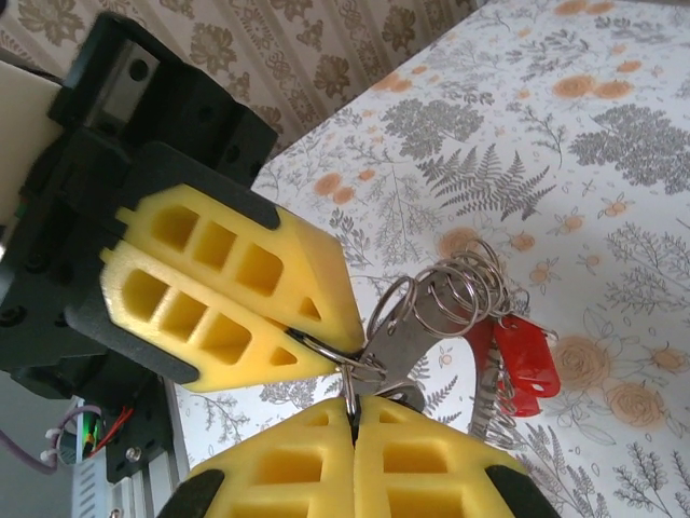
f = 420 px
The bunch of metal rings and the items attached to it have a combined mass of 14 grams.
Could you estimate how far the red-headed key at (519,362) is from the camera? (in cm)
15.2 centimeters

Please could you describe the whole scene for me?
Two robot grippers with yellow fingers meet around a bunch of metal rings with a curved metal piece and red-topped items attached. Beneath them is a white surface printed with grey plants and orange flowers. Beige patterned wallpaper is visible in the background.

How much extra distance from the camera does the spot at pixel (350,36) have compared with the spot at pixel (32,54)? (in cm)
16.3 centimeters

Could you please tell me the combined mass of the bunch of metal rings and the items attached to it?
Their combined mass is 14 grams.

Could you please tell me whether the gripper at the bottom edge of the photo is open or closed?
The gripper at the bottom edge is closed, with its two fingers pressed together.

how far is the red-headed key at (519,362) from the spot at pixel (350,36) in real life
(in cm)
67.1 centimeters

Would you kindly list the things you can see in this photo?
I can see yellow and black gripper fingers, a dark robot arm, metal rings, a curved metal piece, red-topped items that look like keys, some wires, a floral-patterned surface and patterned wallpaper.

